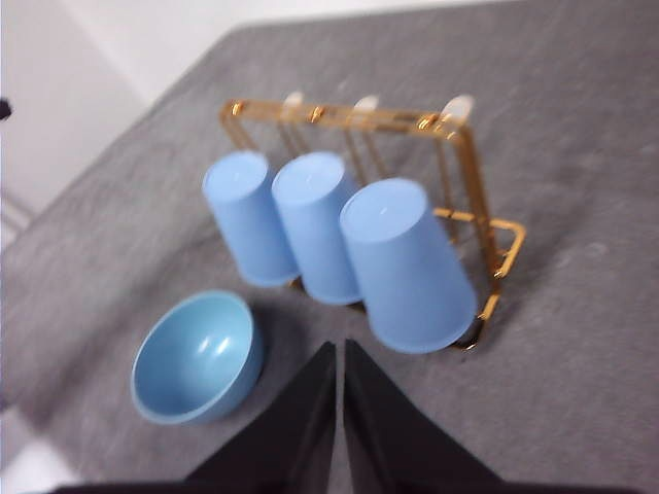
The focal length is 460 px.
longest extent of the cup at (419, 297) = 12.5 centimeters.
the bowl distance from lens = 44.7 centimeters.
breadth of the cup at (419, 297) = 6.7 centimeters.
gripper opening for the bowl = 12.0 centimeters.
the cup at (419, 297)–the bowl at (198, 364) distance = 25.1 centimeters.
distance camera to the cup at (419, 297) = 30.0 centimeters.
